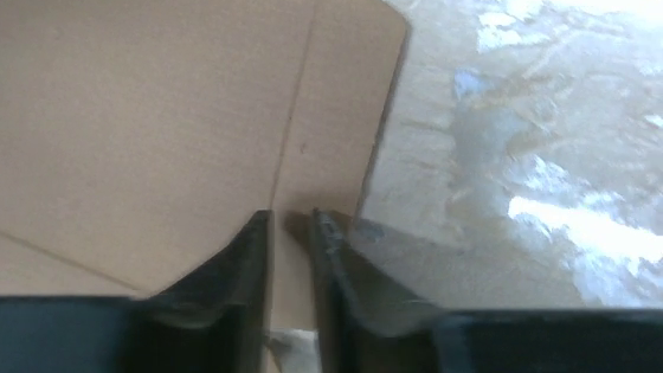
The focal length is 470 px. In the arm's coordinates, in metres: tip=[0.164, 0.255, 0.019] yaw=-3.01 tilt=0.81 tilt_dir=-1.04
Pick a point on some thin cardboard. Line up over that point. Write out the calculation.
Thin cardboard: pixel (146, 63)
Where the gripper would land: (299, 214)
Error right in the picture ≈ -0.058 m
Error up in the picture ≈ 0.051 m
Picture right, in the arm's axes = (cos(yaw), sin(yaw)) = (cos(-3.01), sin(-3.01)) = (-0.991, -0.131)
Picture up, in the arm's axes = (-sin(yaw), cos(yaw)) = (0.131, -0.991)
Move = error right × picture right + error up × picture up = -0.058 × (-0.991, -0.131) + 0.051 × (0.131, -0.991) = (0.064, -0.043) m
Target = tip + move = (0.164, 0.255) + (0.064, -0.043) = (0.228, 0.212) m
Distance to move = √(0.064² + (-0.043)²) = 0.077 m
Lined up already (within 0.02 m)? 0.077 ≥ 0.02, so no
